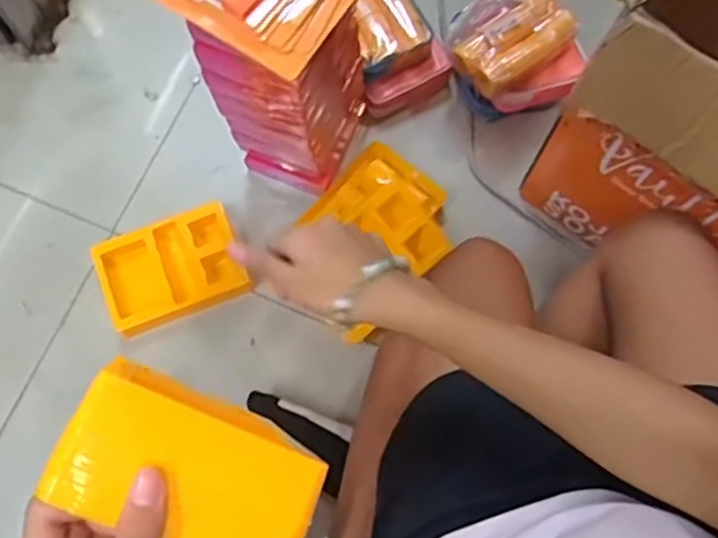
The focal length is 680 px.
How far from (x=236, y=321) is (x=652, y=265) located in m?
0.47

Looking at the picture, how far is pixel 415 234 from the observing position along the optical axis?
816mm

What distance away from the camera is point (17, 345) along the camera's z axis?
0.82 m

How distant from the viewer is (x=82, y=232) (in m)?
0.87

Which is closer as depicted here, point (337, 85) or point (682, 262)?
point (682, 262)

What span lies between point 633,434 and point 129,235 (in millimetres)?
652

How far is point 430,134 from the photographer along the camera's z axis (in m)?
0.94

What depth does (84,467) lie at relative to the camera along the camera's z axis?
0.942 ft

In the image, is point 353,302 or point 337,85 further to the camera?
point 337,85

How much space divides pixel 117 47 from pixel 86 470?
2.605ft

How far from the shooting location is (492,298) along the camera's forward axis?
26.86 inches

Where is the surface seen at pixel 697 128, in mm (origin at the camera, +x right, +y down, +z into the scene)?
(280, -116, 584)

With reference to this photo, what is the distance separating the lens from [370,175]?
88.3 cm

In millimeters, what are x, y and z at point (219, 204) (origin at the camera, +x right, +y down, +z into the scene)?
(-178, -81, 863)

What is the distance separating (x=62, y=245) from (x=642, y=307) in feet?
2.23

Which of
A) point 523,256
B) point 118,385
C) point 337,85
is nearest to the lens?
point 118,385

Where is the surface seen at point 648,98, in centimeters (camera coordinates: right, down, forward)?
(24.4, -14.4, 59.4)

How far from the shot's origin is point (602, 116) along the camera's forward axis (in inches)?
24.58

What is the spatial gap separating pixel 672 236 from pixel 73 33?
81.9 cm

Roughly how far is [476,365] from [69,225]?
643 mm

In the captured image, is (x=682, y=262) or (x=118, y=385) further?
(x=682, y=262)

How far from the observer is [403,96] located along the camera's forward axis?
0.95 metres

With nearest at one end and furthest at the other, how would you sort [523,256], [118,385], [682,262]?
1. [118,385]
2. [682,262]
3. [523,256]
